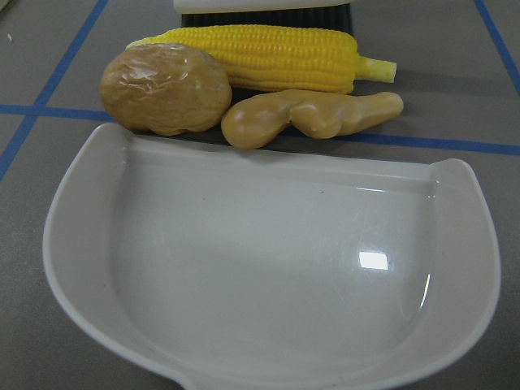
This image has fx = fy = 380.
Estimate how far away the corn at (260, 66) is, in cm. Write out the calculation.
Real size ≈ 4.7 cm
Edges: (259, 90), (263, 25)
Apparent size = sqrt((263 - 259)^2 + (90 - 25)^2) = 65 px
Distance from the camera = focal length * real size / apparent size = 380 * 4.7 / 65 = 27.5 cm
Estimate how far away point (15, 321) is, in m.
0.201
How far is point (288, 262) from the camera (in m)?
0.223
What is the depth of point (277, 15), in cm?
30.2
